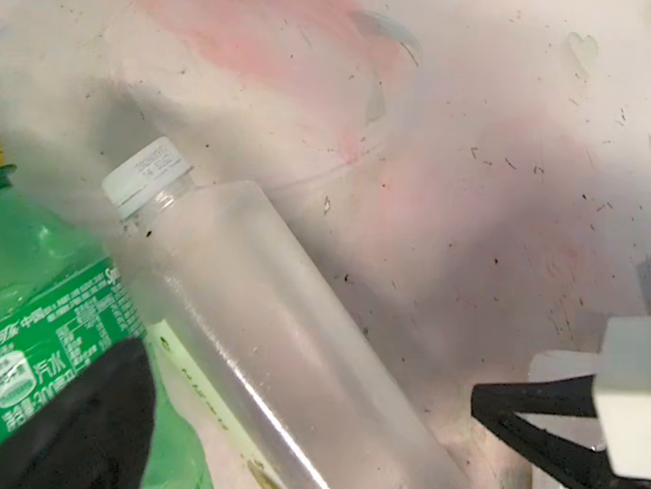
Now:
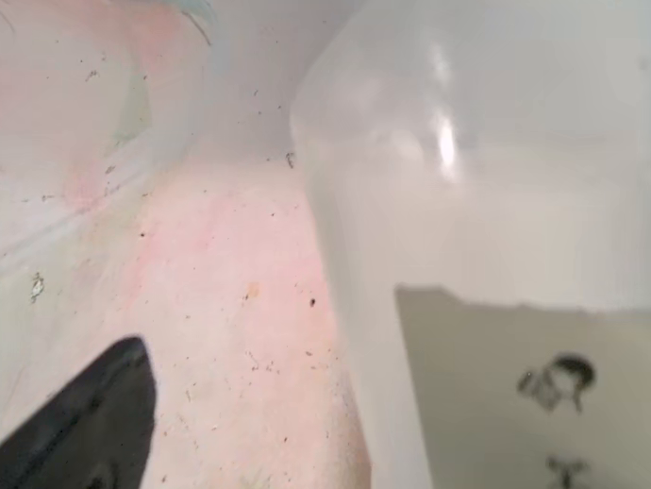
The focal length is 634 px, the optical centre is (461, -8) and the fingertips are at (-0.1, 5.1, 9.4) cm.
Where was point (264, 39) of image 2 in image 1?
[451, 65]
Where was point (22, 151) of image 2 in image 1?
[316, 119]
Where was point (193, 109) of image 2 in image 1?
[409, 107]
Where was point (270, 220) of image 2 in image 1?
[461, 192]
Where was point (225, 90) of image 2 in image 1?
[428, 96]
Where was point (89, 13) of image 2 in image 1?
[348, 39]
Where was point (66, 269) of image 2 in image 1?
[342, 198]
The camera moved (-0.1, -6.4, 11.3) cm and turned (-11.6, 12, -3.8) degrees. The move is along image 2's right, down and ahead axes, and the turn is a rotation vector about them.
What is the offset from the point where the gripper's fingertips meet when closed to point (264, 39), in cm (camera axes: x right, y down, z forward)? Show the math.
Same point in image 1: (451, 65)
Lens distortion: small
Corrected for the turn = (451, 65) rotated by (11.6, -12, 3.8) degrees = (315, -69)
Disparity in y = -69 - 39 = -108 px
Pixels from centre = -69 - (-8) = -61 px
Depth = (focal length * move down - pixels from centre * move ahead) / disparity = (634 * (-6.4) - (-61) * 11.3) / (-108) = (-4057.6 - (-689.3)) / (-108) = -3368.3 / (-108) = 31.2 cm
Right of the camera ≈ -9.7 cm
Down from the camera ≈ 2.1 cm
Offset = (right, down, depth) - fingertips = (-9.7, 2.1, 31.2) - (-0.1, 5.1, 9.4) = (-9.6, -3.0, 21.8) cm
Is that point where the fingertips would close? no
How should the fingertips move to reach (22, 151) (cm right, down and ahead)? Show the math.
Same point in image 1: (316, 119)
Lens distortion: small
Corrected for the turn = (316, 119) rotated by (11.6, -12, 3.8) degrees = (167, -22)
Disparity in y = -22 - 151 = -173 px
Pixels from centre = -22 - (-8) = -14 px
Depth = (focal length * move down - pixels from centre * move ahead) / disparity = (634 * (-6.4) - (-14) * 11.3) / (-173) = (-4057.6 - (-158.2)) / (-173) = -3899.4 / (-173) = 22.5 cm
Right of the camera ≈ -15.6 cm
Down from the camera ≈ 5.2 cm
Offset = (right, down, depth) - fingertips = (-15.6, 5.2, 22.5) - (-0.1, 5.1, 9.4) = (-15.5, 0.1, 13.1) cm
Is that point where the fingertips would close? no
